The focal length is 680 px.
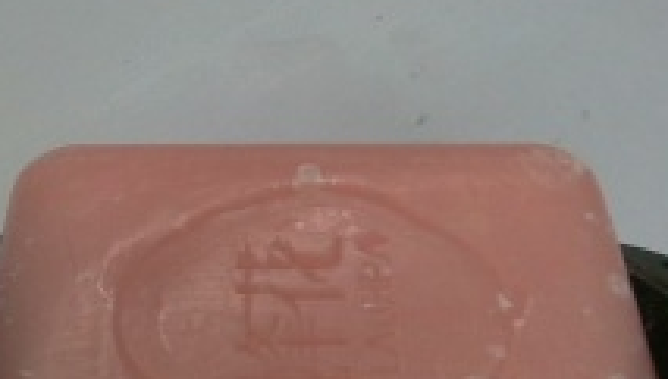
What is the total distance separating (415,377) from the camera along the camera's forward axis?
7.0 cm

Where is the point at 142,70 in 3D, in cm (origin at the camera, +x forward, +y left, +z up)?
(12.6, 3.6, 2.2)

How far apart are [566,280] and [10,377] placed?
61mm

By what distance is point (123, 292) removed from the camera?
7.0 centimetres

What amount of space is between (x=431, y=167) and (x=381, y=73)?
0.054 meters

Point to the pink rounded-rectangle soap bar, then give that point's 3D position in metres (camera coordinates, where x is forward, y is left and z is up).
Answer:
[321, 371], at (0.069, 0.001, -0.019)

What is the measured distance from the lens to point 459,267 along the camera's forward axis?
0.076 m

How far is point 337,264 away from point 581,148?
0.233 feet

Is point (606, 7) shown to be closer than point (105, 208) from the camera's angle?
No

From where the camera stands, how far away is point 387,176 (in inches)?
3.17

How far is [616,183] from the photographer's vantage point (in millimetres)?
126

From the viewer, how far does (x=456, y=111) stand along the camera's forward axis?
13.0 centimetres

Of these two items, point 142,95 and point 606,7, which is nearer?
point 142,95

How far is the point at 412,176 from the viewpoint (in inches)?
3.20

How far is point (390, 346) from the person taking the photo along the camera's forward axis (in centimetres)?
7.1

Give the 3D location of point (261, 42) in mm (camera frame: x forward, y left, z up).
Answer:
(133, 14, 28)

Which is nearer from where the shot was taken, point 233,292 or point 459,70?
point 233,292

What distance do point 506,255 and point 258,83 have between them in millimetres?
65
